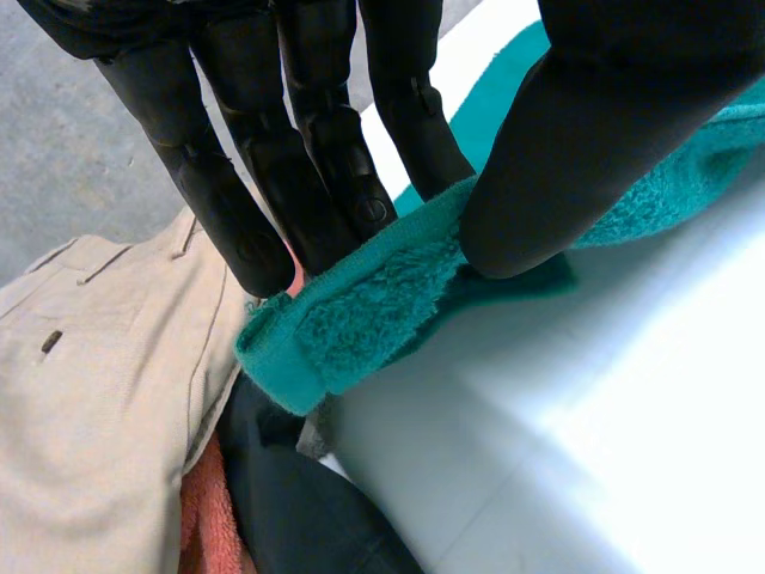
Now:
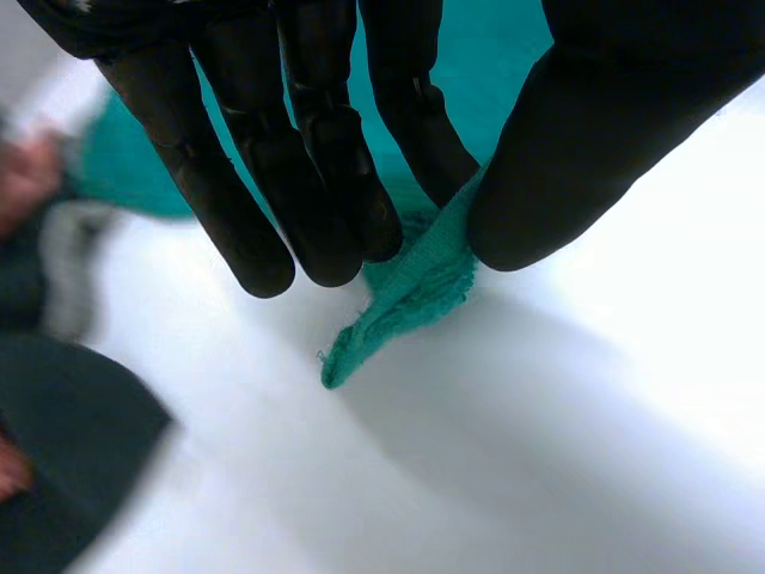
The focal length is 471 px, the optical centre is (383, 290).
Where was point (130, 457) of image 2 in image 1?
out of view
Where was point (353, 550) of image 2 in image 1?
out of view
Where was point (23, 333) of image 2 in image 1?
[281, 440]
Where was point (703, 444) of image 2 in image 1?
out of view
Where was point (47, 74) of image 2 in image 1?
hidden
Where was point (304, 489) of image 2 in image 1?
out of view
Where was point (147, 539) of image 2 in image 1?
out of view
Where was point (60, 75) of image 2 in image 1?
hidden
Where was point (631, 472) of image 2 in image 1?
out of view
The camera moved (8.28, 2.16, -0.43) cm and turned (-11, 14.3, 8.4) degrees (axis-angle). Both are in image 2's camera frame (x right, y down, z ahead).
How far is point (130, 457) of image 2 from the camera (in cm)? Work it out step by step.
Match in image 1: out of view, so can't triangulate
Estimated depth: about 22.4 cm
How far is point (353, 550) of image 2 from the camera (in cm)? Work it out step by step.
Match in image 1: out of view, so can't triangulate
Estimated depth: about 18.1 cm
